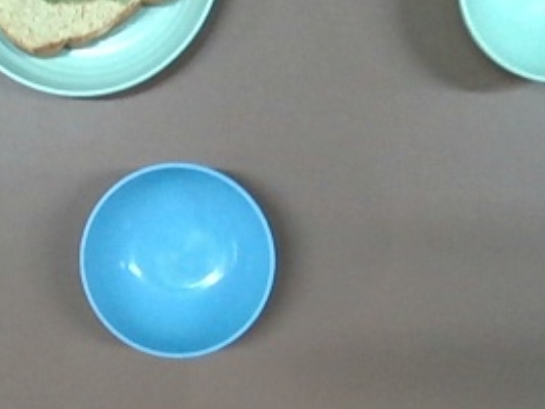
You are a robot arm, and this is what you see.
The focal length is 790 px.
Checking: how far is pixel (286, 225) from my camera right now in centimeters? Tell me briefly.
The camera sees pixel (286, 225) at a depth of 59.9 centimetres.

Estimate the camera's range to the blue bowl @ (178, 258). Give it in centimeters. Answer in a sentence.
The estimated depth of the blue bowl @ (178, 258) from the camera is 58.6 centimetres.

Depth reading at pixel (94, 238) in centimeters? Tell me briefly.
The picture puts pixel (94, 238) at a depth of 55.4 centimetres.

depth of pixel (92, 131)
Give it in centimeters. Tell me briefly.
Along the camera's viewing axis, pixel (92, 131) is 58.8 centimetres out.

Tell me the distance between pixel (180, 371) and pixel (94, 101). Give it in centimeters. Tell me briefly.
Straight-line distance, pixel (180, 371) to pixel (94, 101): 21.4 centimetres.

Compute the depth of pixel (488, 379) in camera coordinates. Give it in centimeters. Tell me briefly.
Measured from the camera, pixel (488, 379) is 61.1 centimetres away.

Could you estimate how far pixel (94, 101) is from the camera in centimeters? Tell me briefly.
Measured from the camera, pixel (94, 101) is 58.6 centimetres away.

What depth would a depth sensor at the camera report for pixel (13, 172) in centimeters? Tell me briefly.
Along the camera's viewing axis, pixel (13, 172) is 58.7 centimetres out.

